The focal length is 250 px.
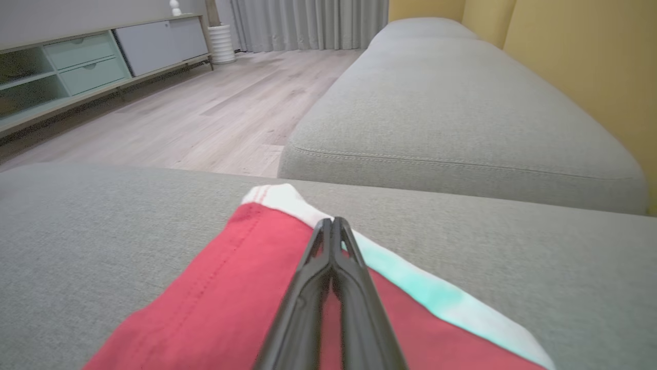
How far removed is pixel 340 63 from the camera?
7.981 feet

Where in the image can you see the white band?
(282, 199)

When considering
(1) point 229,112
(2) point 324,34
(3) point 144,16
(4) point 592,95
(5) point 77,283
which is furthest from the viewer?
(2) point 324,34

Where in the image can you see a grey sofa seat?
[451,113]

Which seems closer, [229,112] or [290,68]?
[229,112]

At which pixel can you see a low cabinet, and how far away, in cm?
[77,66], 147.4 cm

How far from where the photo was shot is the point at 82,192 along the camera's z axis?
0.894 ft

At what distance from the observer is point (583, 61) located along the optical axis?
52.9cm

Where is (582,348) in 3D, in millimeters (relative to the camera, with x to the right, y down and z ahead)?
(129, 73, 121)

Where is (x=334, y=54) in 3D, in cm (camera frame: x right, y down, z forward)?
(6.2, -170.7, 283.5)

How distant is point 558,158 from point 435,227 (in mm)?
272

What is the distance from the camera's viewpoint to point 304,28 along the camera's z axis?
3.04 m

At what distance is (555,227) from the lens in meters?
0.20

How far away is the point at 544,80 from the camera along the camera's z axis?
1.884ft

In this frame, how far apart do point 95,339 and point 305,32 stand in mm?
3663

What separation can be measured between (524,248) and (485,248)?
0.03m

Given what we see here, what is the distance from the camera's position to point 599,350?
12.0 centimetres

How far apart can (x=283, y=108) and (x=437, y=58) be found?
1.04m

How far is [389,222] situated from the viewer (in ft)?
0.68

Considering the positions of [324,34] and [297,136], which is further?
[324,34]
